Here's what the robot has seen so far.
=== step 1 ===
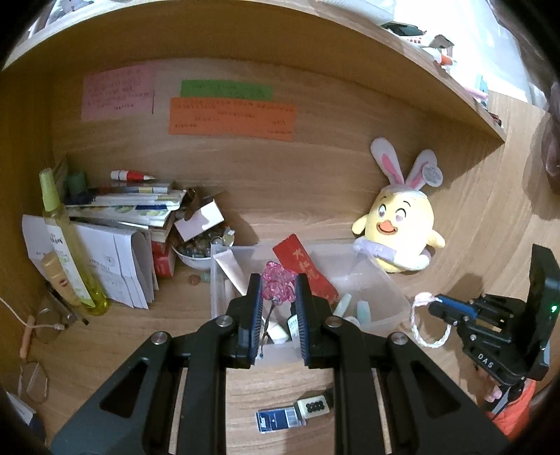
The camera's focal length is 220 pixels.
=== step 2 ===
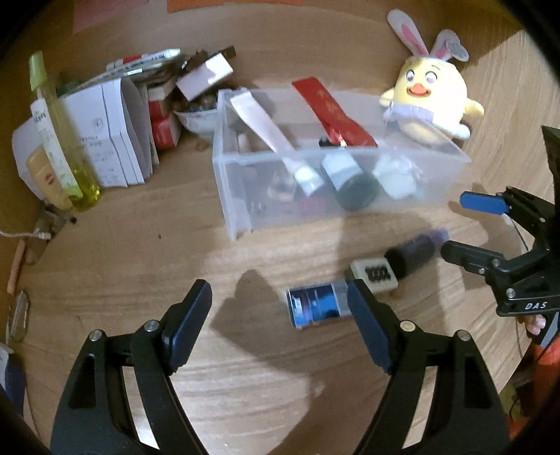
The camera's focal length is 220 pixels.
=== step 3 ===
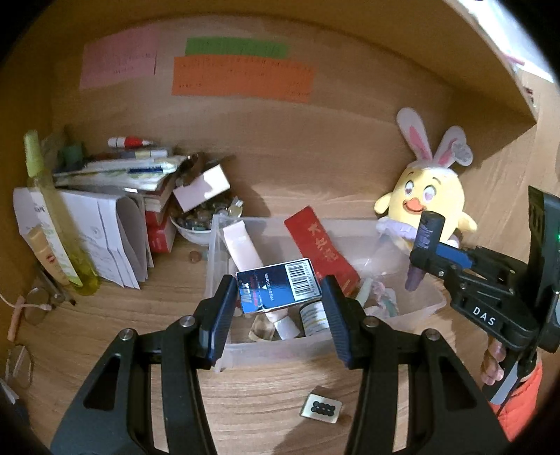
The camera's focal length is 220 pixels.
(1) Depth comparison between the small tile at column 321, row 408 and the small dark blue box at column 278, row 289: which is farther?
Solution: The small tile.
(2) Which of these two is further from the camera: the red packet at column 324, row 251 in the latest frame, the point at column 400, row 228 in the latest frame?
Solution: The point at column 400, row 228 in the latest frame.
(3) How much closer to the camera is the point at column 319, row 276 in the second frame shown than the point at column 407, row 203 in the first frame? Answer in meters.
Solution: 0.204m.
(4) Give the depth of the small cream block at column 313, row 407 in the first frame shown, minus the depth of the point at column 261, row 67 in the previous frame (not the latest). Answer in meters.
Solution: -0.116m.
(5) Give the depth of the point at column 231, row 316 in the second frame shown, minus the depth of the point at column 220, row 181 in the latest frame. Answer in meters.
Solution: -0.136m.
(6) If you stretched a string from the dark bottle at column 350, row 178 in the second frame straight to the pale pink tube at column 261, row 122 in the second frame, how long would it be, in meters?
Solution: ~0.111m.
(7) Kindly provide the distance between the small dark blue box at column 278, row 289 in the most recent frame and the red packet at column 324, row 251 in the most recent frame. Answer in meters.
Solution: ~0.159m.
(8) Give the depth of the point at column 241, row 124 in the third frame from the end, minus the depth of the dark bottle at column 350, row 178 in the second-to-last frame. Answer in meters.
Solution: 0.167m.
